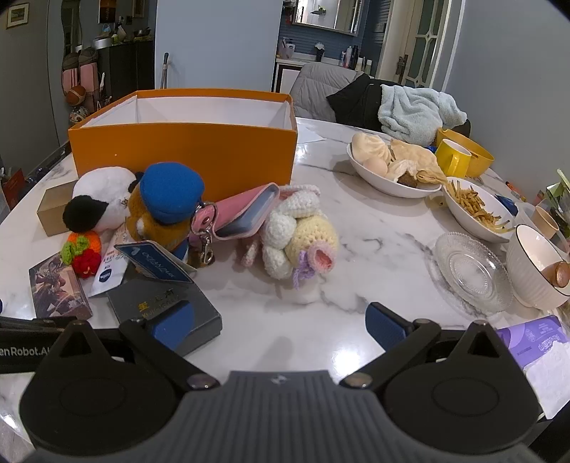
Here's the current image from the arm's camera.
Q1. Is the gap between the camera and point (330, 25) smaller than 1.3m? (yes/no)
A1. no

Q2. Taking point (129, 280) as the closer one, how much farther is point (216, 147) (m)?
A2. 0.075m

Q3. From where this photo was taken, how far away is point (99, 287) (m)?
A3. 0.207m

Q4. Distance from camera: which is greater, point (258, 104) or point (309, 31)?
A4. point (309, 31)

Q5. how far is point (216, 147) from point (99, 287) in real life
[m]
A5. 0.191m

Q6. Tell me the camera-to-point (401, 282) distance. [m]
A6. 0.292m

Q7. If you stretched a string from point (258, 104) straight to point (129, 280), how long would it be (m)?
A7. 0.373m

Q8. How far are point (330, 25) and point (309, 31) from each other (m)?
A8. 0.218m

